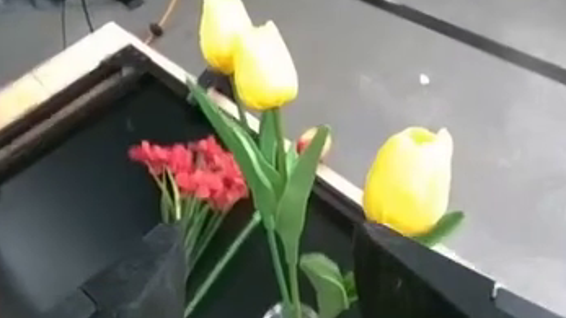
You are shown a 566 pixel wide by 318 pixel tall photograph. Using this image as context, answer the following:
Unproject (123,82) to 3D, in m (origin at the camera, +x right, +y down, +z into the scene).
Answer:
(-0.241, -0.115, 0.773)

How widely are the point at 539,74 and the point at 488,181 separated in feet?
1.742

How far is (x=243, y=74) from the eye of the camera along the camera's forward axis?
28.9cm

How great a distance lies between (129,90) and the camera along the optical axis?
2.532ft

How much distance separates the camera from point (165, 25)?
7.862 feet

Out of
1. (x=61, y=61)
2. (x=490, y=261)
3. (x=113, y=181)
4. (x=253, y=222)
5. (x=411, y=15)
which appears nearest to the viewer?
(x=253, y=222)

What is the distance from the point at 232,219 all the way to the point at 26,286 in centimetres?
24.5

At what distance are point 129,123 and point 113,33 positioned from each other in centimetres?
22.8

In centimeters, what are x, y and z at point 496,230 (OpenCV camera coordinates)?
(58.6, 19.8, 153.0)

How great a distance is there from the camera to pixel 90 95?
2.512 feet

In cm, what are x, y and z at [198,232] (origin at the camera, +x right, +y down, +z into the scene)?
(-9.6, 8.2, 58.4)

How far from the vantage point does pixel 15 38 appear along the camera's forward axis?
2.518 meters

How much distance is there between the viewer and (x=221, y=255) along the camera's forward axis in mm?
575

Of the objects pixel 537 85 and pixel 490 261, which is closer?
pixel 490 261

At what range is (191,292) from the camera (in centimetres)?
54.8

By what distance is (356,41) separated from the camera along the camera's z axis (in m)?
2.146

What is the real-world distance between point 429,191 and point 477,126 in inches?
65.67

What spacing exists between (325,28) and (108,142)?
1.660 meters

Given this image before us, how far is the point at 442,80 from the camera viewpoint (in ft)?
6.368

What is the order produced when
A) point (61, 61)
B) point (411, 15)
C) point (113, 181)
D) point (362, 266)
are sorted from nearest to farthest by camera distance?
point (362, 266)
point (113, 181)
point (61, 61)
point (411, 15)

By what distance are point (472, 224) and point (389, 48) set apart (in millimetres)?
828

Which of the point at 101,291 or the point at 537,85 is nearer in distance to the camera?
the point at 101,291

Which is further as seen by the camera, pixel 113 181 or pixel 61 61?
pixel 61 61
